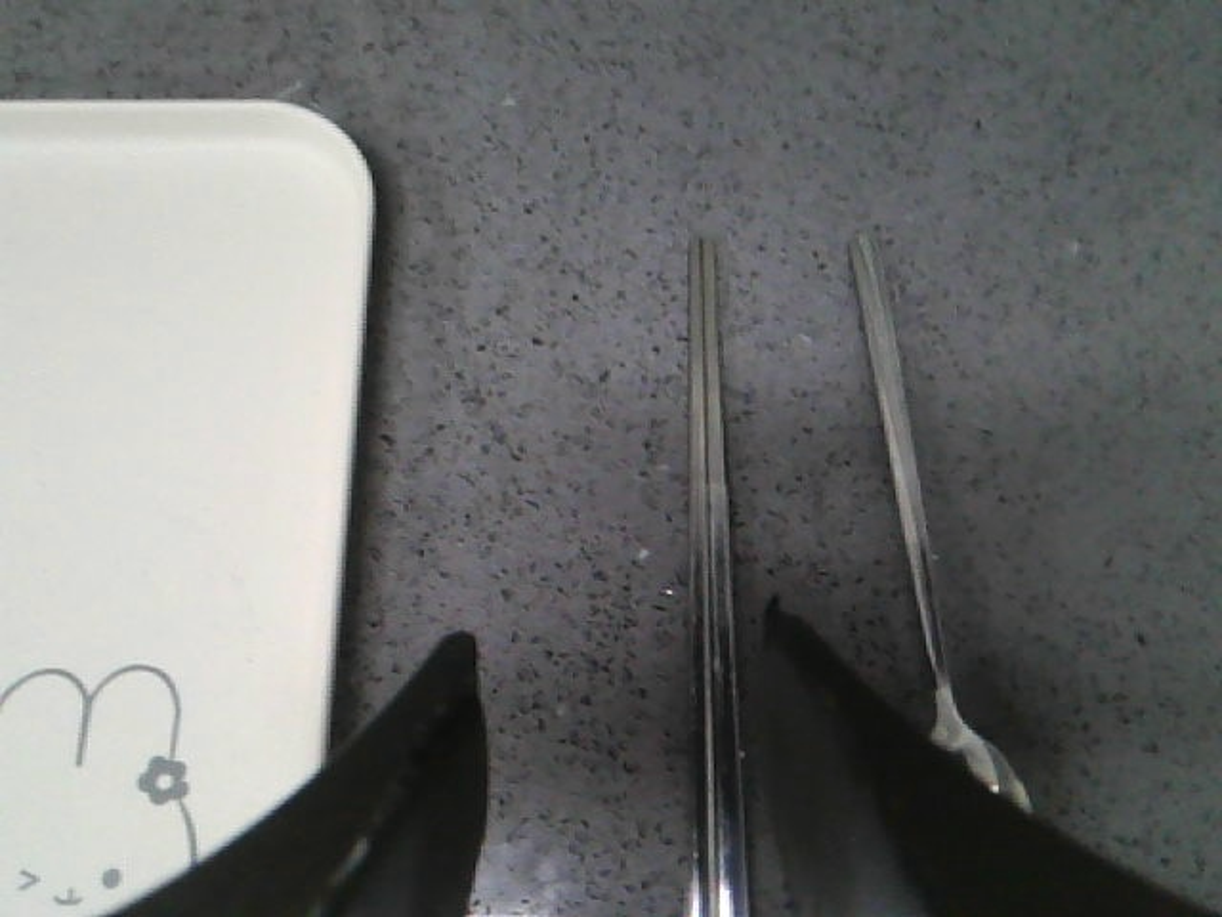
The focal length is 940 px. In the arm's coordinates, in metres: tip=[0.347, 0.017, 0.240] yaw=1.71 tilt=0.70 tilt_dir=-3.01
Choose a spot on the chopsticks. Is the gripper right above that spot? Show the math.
Chopsticks: at (711, 554)
Spot straight below the gripper: (623, 733)
Gap right in the picture ≈ 0.023 m
Gap up in the picture ≈ 0.044 m
Picture right, in the arm's axes = (cos(yaw), sin(yaw)) = (cos(1.71), sin(1.71)) = (-0.139, 0.990)
Picture up, in the arm's axes = (-sin(yaw), cos(yaw)) = (-0.990, -0.139)
Move = gap right * picture right + gap up * picture up = 0.023 * (-0.139, 0.990) + 0.044 * (-0.990, -0.139) = (-0.047, 0.017) m
Target = tip + move = (0.347, 0.017) + (-0.047, 0.017) = (0.300, 0.034) m
Distance to move = sqrt((-0.047)^2 + 0.017^2) = 0.050 m
Lined up (within 0.02 m)? 0.050 >= 0.02, so no
